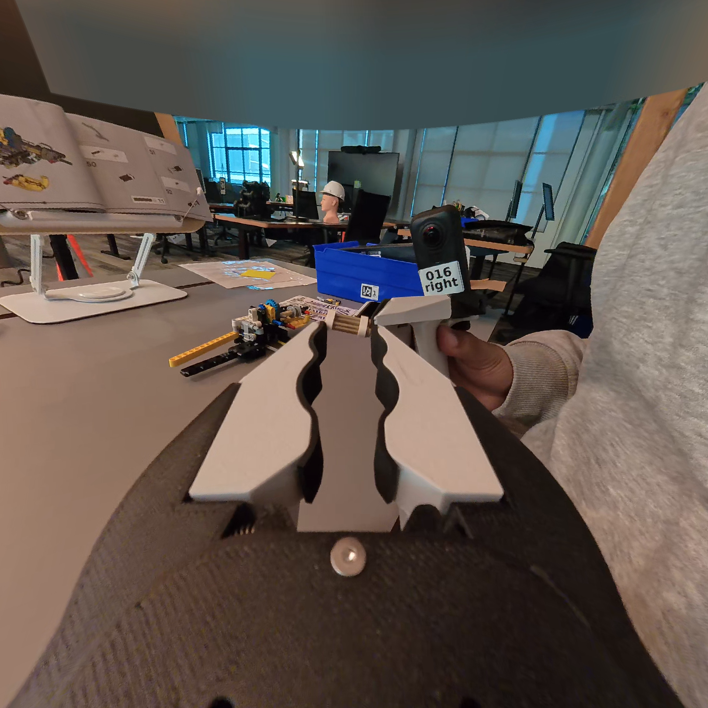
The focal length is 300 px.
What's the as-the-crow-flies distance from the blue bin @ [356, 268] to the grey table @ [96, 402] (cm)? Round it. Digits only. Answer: 47
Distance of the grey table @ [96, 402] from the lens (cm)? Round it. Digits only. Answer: 28
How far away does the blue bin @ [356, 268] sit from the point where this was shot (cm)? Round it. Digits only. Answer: 62
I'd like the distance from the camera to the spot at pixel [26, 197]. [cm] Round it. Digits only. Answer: 35
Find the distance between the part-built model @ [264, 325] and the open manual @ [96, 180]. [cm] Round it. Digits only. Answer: 31
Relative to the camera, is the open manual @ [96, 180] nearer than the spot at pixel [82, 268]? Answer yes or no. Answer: Yes
